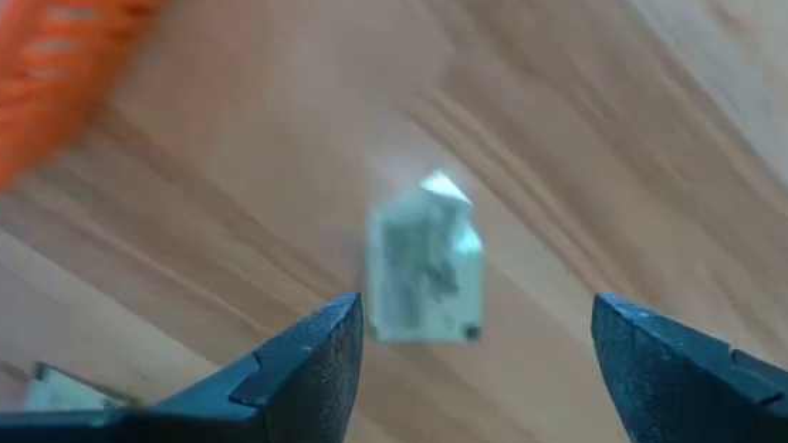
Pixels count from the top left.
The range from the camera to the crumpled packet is 0.143 meters.
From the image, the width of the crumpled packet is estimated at 0.036 meters.
